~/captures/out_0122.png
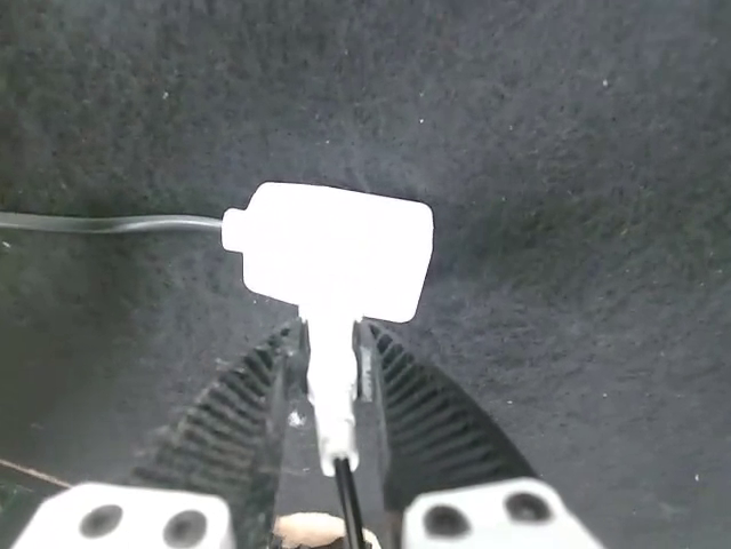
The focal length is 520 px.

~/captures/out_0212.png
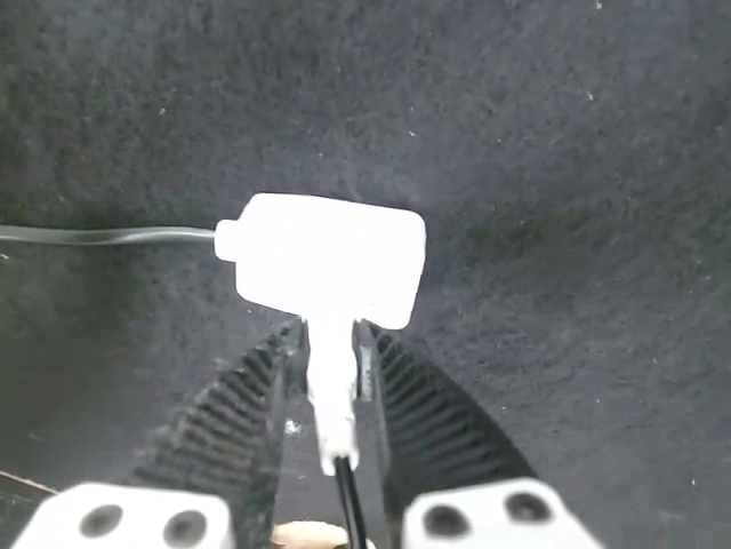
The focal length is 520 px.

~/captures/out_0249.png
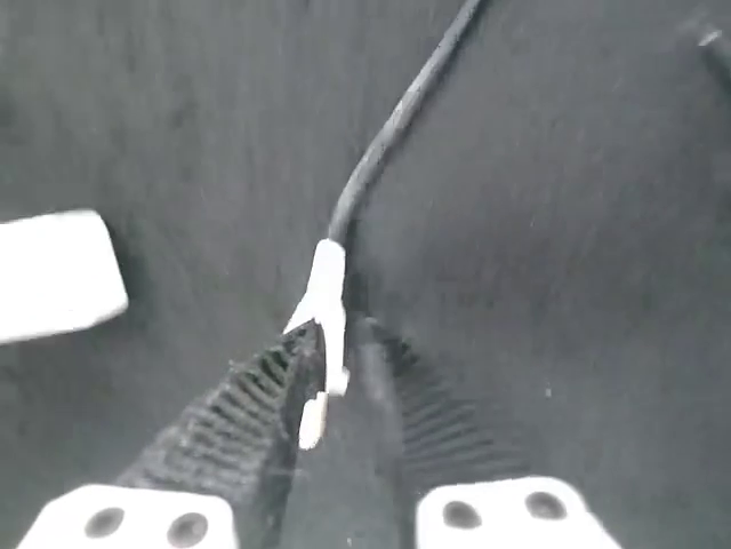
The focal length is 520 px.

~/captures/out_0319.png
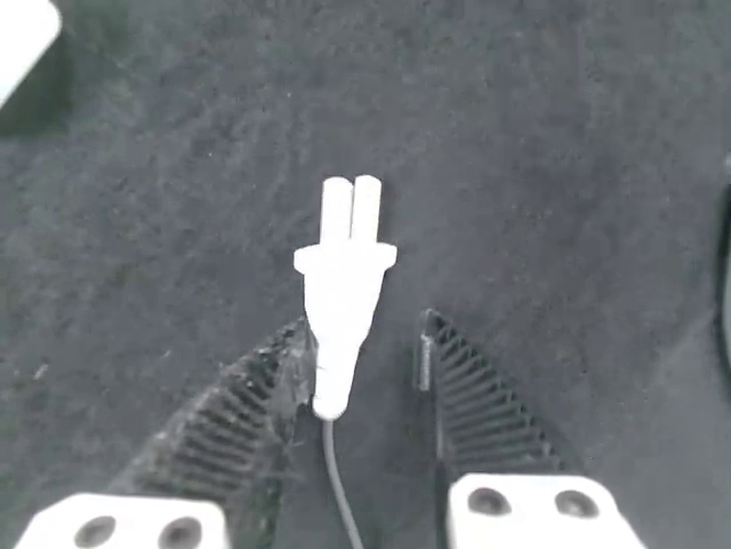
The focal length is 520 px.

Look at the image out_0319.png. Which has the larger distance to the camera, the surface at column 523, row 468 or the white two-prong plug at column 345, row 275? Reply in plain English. Probably the white two-prong plug at column 345, row 275.
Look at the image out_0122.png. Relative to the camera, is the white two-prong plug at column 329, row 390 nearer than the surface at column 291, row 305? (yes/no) yes
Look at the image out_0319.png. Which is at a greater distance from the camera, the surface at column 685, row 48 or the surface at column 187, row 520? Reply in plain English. It's the surface at column 685, row 48.
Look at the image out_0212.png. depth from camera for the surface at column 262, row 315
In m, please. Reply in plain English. 0.168 m, roughly.
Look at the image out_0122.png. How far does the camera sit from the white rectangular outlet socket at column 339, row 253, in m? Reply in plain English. About 0.135 m.
